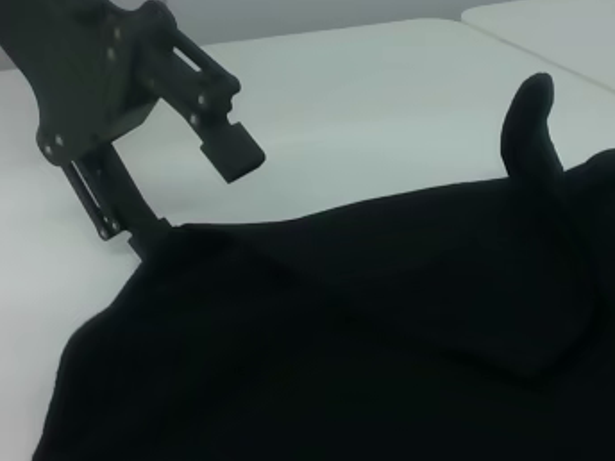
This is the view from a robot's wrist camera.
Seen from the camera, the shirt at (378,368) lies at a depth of forty centimetres.
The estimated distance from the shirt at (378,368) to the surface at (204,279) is nine centimetres.
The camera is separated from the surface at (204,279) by forty-six centimetres.
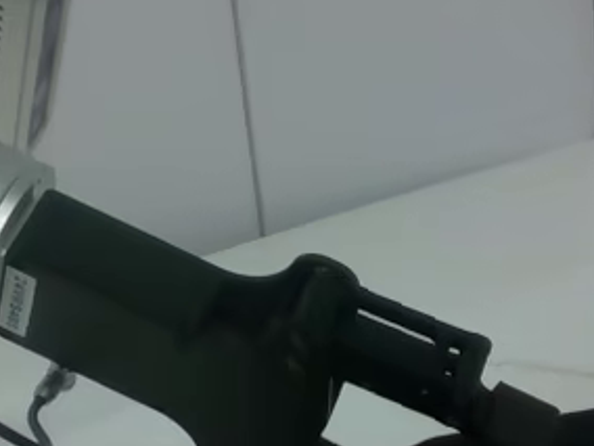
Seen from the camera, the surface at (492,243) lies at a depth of eighty-eight centimetres.
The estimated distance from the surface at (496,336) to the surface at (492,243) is twenty-two centimetres.
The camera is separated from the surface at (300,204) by one hundred six centimetres.
